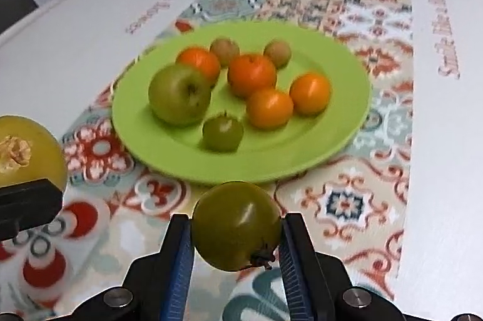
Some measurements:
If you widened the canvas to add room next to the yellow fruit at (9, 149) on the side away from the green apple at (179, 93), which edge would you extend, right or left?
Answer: Left.
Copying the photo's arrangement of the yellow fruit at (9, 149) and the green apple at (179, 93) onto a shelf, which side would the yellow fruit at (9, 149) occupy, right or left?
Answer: Left.
